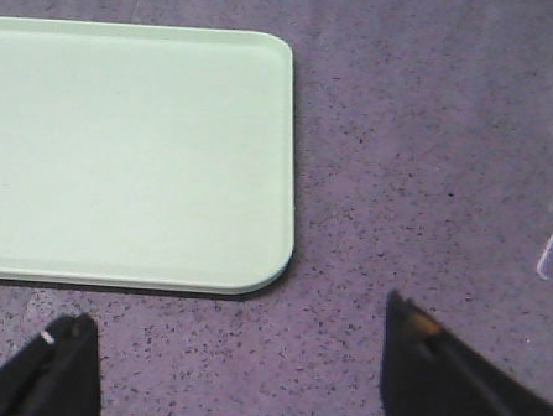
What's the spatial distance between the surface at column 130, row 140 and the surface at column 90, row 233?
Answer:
The segment joining the surface at column 130, row 140 and the surface at column 90, row 233 has a length of 84 millimetres.
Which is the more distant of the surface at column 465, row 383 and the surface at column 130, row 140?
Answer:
Of the surface at column 465, row 383 and the surface at column 130, row 140, the one farther from the camera is the surface at column 130, row 140.
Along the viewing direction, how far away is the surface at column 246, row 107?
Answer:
The depth of the surface at column 246, row 107 is 429 millimetres.
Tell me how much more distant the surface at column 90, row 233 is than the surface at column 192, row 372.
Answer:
The range offset of the surface at column 90, row 233 beyond the surface at column 192, row 372 is 52 millimetres.
